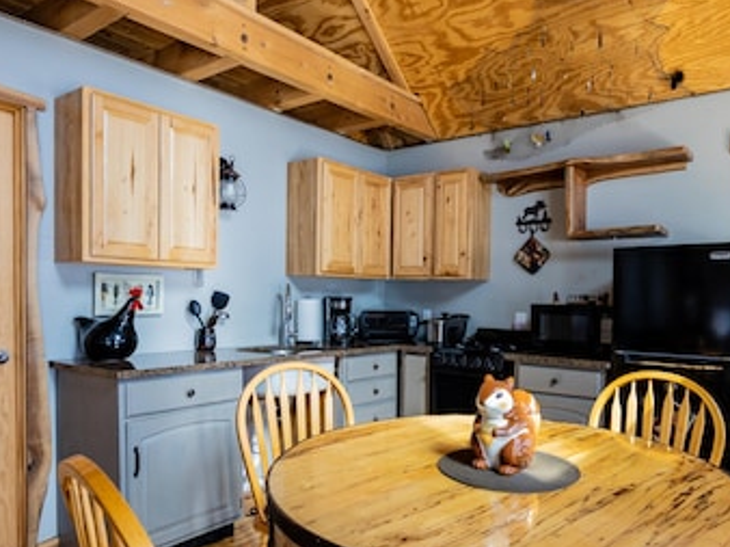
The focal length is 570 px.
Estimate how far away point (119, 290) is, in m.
2.951
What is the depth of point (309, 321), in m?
3.902
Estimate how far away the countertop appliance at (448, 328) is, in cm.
412.1
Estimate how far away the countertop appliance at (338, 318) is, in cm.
406.6
